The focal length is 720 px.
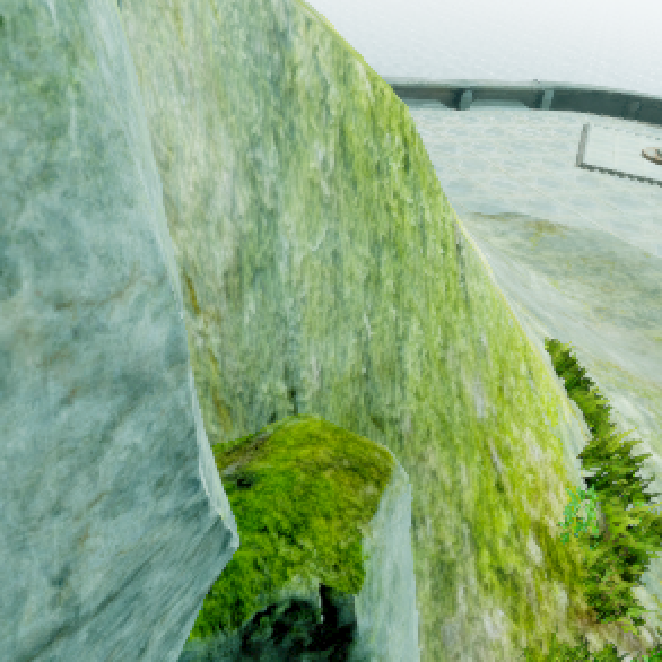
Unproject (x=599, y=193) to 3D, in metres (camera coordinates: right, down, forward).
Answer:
(7.38, -3.68, 20.70)

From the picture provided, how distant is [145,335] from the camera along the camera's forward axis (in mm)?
1128

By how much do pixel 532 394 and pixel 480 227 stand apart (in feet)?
35.7

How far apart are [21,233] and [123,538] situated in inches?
23.8

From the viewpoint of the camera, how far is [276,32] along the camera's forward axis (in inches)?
149

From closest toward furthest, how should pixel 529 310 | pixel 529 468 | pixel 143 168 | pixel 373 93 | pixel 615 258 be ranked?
pixel 143 168, pixel 373 93, pixel 529 468, pixel 529 310, pixel 615 258

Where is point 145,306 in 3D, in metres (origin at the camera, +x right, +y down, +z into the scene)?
(-0.29, -0.03, 1.11)

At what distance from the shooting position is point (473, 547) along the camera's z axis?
4.79 meters

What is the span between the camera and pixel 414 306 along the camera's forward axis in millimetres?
4526

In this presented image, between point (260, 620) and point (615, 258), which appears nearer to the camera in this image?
point (260, 620)

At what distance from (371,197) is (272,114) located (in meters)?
0.80

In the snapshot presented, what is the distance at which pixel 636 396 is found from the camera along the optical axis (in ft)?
31.7

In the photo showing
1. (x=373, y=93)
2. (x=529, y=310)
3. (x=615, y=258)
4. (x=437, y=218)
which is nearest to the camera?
(x=373, y=93)

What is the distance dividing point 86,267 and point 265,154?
2912 mm

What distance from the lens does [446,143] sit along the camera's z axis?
75.0ft

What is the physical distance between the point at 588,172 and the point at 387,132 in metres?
19.6

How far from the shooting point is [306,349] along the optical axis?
4035 mm

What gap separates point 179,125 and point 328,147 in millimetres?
934

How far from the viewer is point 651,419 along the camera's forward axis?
937cm

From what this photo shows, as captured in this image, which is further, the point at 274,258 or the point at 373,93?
the point at 373,93

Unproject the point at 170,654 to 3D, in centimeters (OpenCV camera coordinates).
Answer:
(-43, 86, 182)

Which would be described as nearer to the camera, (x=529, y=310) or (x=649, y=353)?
(x=529, y=310)

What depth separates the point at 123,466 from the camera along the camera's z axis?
1185 mm
